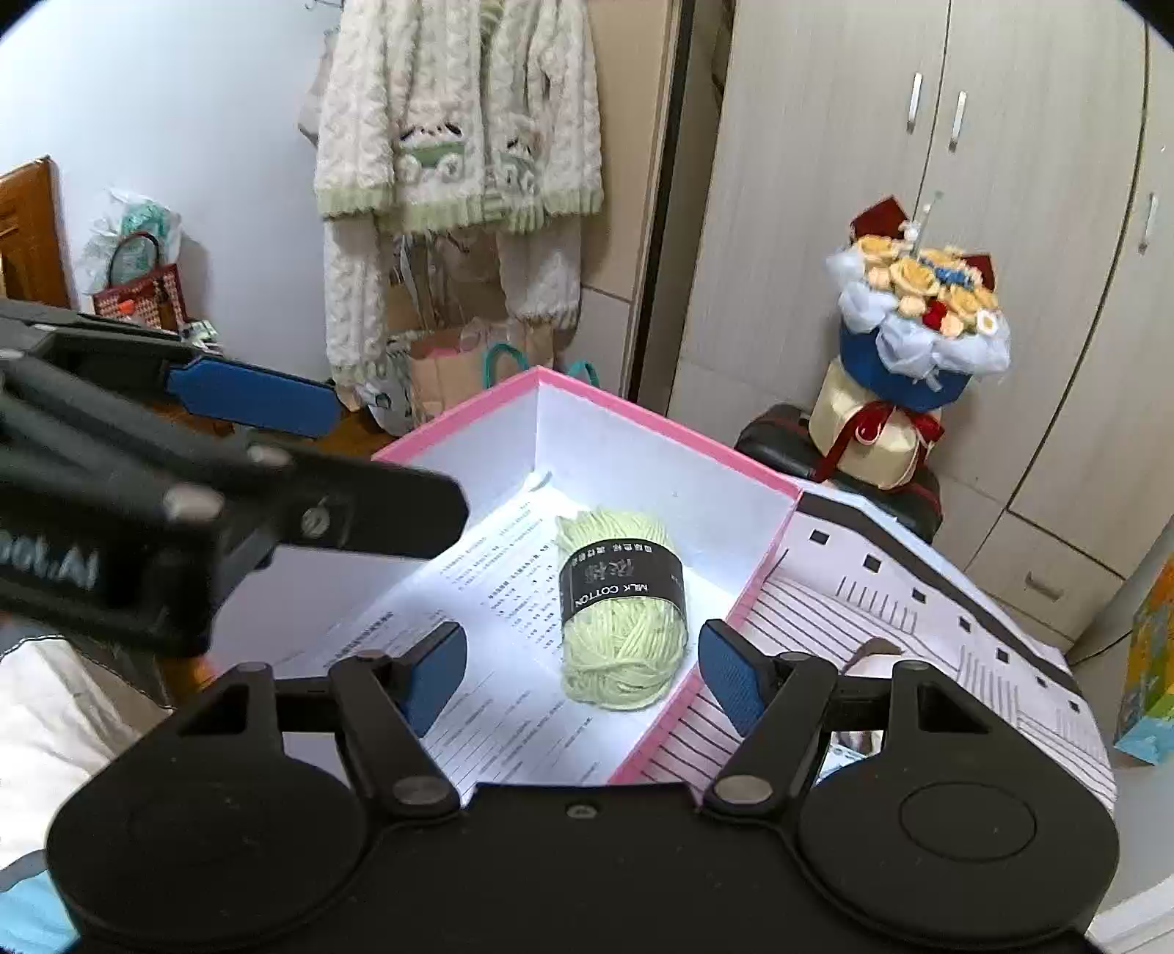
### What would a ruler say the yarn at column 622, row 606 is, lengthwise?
11.9 centimetres

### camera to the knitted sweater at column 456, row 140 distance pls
74.2 centimetres

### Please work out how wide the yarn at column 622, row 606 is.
6.9 centimetres

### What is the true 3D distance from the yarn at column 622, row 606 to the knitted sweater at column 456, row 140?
83.9 centimetres

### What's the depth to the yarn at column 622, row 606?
28.0 centimetres

